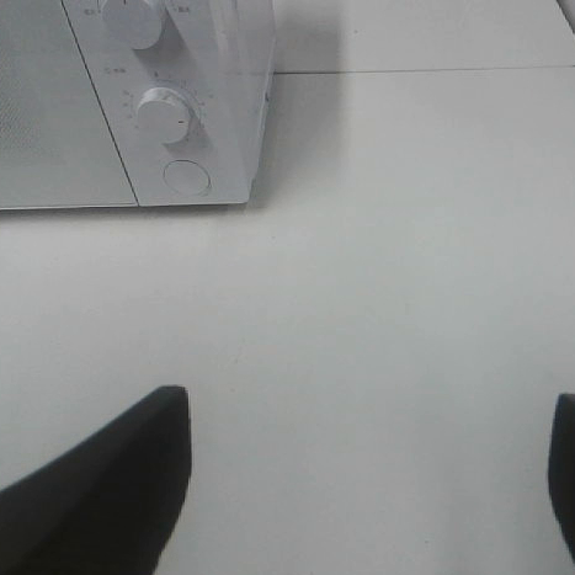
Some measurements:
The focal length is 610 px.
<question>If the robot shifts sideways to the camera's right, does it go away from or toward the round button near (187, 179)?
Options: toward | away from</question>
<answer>away from</answer>
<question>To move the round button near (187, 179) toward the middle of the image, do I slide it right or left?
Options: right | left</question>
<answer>right</answer>
